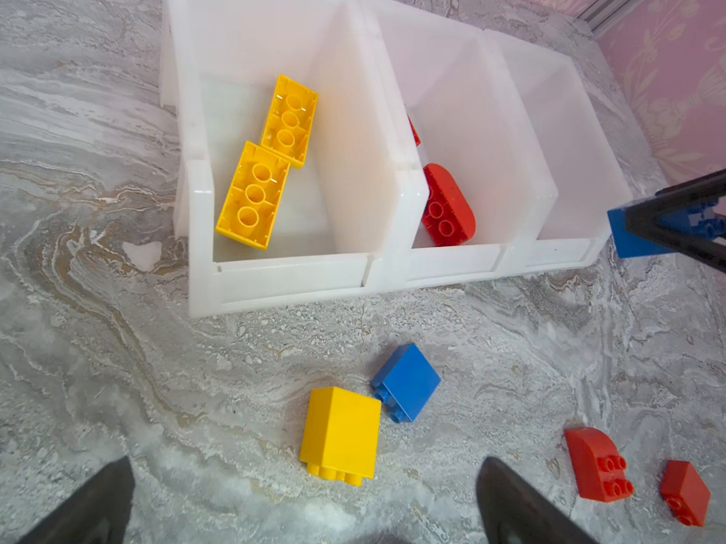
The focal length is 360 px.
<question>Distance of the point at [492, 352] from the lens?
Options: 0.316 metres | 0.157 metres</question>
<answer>0.316 metres</answer>
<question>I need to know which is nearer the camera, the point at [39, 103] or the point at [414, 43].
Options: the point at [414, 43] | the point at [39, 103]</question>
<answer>the point at [39, 103]</answer>
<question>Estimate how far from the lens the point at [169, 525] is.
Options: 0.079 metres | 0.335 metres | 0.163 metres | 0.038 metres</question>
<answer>0.163 metres</answer>
